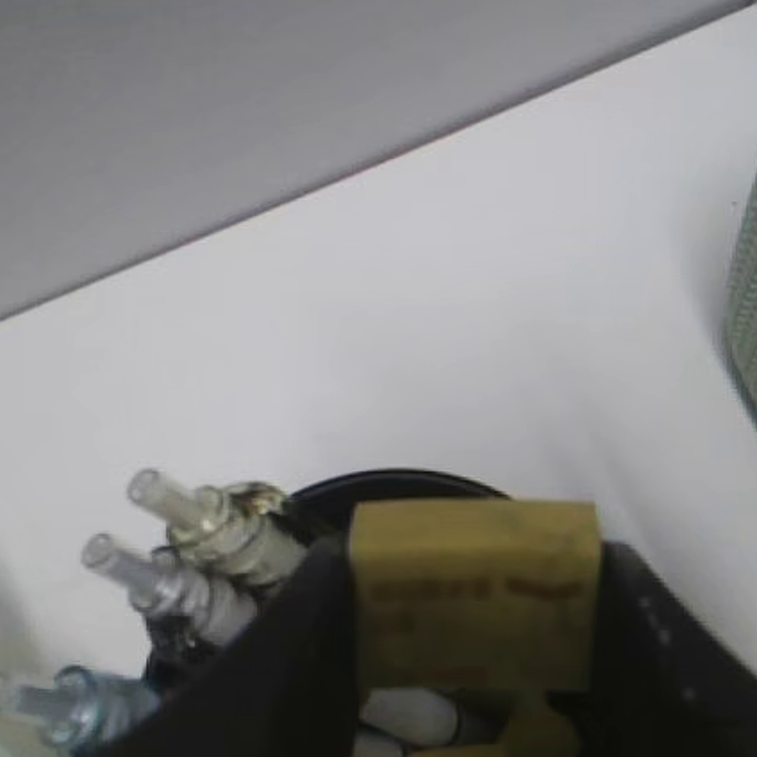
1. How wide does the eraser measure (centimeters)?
3.0
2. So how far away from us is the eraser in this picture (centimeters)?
10.8
